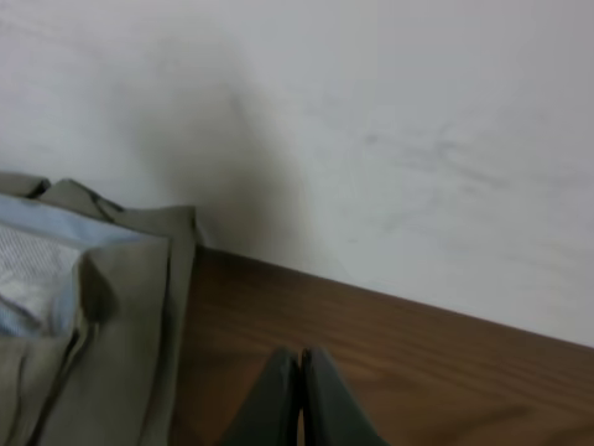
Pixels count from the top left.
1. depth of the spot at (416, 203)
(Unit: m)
The z-distance from the camera to the spot at (416, 203) is 0.231 m.
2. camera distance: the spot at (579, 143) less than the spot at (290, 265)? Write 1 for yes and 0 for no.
1
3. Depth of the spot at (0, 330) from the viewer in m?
Measured from the camera, the spot at (0, 330) is 0.185 m away.
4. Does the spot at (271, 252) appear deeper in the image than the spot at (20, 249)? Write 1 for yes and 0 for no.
1
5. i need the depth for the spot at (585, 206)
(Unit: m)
Relative to the camera, the spot at (585, 206) sits at a depth of 0.216 m.
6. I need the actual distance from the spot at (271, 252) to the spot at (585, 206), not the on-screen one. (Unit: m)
Measured in 3D, the distance from the spot at (271, 252) to the spot at (585, 206) is 0.194 m.
